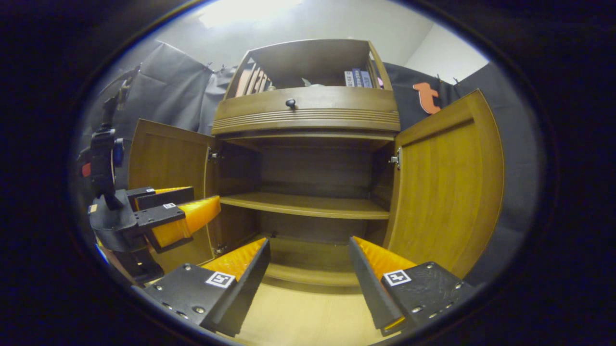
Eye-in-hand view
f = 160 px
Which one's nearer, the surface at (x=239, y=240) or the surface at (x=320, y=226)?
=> the surface at (x=239, y=240)
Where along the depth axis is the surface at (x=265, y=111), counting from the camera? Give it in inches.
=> 15.3 inches
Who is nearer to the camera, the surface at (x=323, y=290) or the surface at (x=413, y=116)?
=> the surface at (x=323, y=290)
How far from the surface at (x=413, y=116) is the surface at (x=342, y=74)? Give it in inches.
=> 20.2 inches
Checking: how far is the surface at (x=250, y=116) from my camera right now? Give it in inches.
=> 15.5 inches
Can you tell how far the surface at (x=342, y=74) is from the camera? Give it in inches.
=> 28.1 inches
